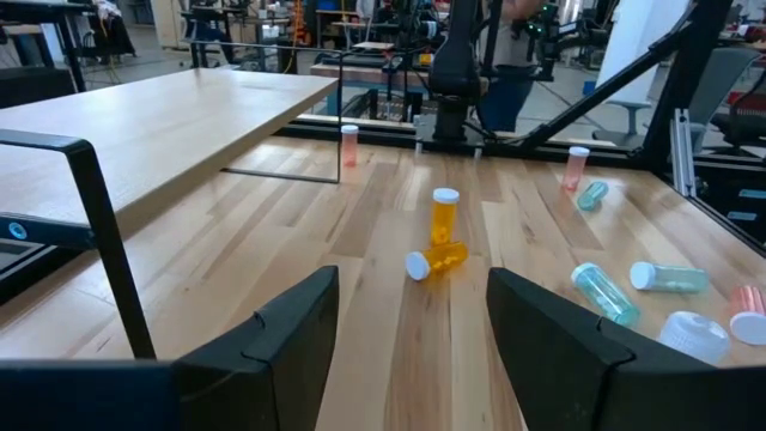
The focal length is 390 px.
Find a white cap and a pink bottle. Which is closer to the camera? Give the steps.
White cap: pixel (692, 334), depth ~ 24.7 cm
Pink bottle: pixel (578, 151), depth ~ 58.1 cm
Depths: 24.7 < 58.1
Answer: white cap
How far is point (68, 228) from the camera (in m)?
0.157
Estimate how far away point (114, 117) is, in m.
0.291
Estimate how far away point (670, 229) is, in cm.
50.4
